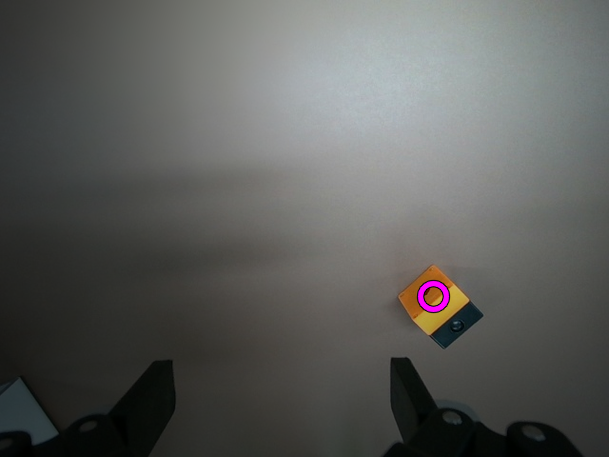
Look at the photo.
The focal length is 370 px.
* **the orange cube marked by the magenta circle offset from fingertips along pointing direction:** 317mm.
